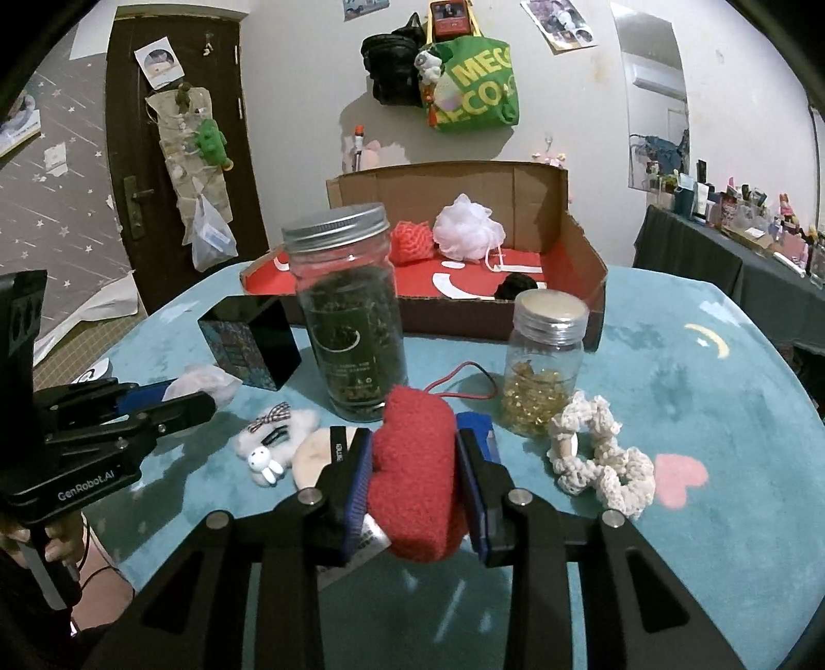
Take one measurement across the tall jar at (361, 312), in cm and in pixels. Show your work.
True size ~ 5.2 cm
Endpoints: (307, 326), (397, 304)
Size in the image = sqrt((397 - 307)**2 + (326 - 304)**2) = 93 px
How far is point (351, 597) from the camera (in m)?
0.11
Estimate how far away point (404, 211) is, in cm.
46.3
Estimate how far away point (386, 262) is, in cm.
16.4
